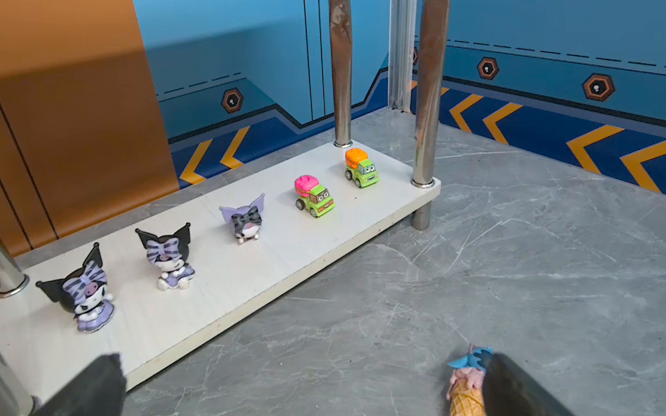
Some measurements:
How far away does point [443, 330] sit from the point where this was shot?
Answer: about 41.0 cm
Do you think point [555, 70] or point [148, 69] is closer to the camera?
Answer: point [148, 69]
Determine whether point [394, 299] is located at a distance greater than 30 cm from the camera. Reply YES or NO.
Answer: YES
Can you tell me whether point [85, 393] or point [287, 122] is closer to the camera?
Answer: point [85, 393]
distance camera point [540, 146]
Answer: about 77.2 cm
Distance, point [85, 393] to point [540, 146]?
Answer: about 84.6 cm
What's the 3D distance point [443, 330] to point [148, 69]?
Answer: about 54.2 cm
